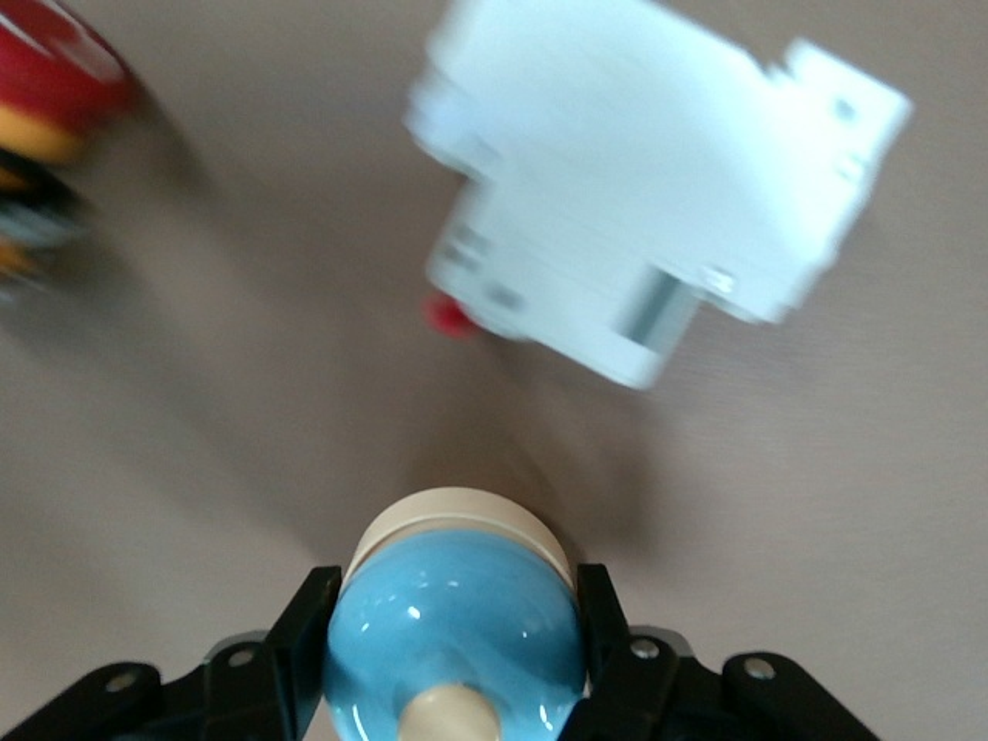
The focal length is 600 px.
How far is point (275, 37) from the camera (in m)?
0.139
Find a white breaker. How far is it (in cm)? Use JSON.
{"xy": [656, 173], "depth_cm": 10.6}
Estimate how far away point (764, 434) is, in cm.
14.9
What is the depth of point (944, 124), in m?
0.127
